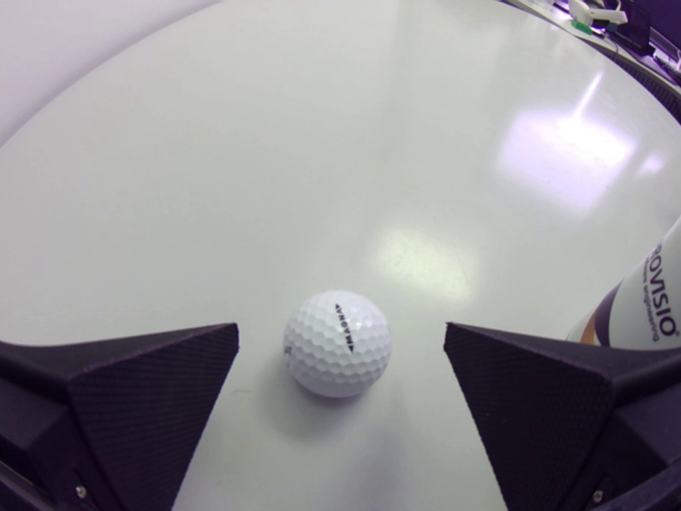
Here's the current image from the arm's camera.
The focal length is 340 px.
Please work out how wide the white golf ball is. A rough figure will do. Around 0.04 m.
Depth reading at the white golf ball? A rough figure will do. Around 0.11 m.
